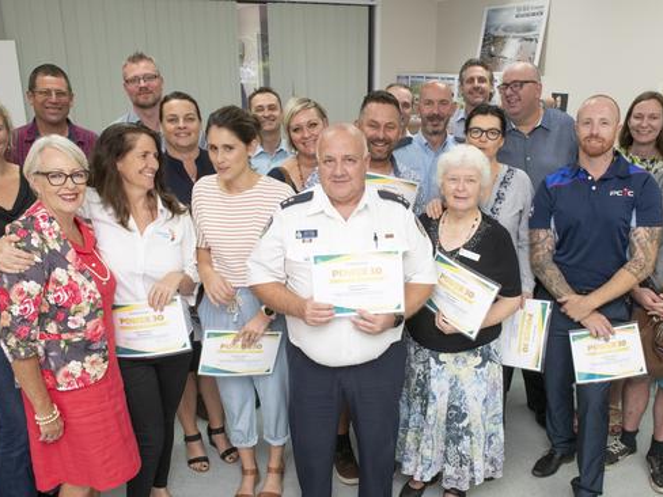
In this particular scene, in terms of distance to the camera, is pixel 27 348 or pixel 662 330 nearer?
pixel 27 348

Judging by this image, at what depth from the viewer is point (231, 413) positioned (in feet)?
8.21

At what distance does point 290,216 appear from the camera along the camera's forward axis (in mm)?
1893

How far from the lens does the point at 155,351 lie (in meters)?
2.05

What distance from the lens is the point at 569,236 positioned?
7.58ft

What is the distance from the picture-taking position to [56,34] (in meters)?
5.44

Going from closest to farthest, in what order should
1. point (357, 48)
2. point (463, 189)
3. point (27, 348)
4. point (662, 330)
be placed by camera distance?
point (27, 348) → point (463, 189) → point (662, 330) → point (357, 48)

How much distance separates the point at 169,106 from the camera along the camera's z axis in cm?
268

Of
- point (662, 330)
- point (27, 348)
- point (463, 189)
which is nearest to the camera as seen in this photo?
point (27, 348)

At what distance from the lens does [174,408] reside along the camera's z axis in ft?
7.44

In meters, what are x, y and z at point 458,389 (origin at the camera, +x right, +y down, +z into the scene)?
(0.52, 0.58, 2.25)

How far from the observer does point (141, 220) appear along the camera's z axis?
2.01 metres

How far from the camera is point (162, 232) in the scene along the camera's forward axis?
204cm

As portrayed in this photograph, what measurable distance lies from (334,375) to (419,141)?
4.92ft

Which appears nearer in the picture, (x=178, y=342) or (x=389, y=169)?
(x=178, y=342)

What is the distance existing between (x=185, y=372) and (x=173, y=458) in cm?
88

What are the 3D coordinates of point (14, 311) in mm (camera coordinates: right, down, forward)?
(-918, 183, 1598)

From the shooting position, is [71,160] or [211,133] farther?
[211,133]

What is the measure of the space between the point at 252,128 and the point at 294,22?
481 centimetres

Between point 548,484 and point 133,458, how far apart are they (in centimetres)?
190

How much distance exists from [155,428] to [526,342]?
5.10 feet

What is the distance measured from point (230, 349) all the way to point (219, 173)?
0.73 metres

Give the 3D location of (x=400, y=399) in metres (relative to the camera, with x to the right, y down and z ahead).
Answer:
(0.28, 0.61, 2.21)
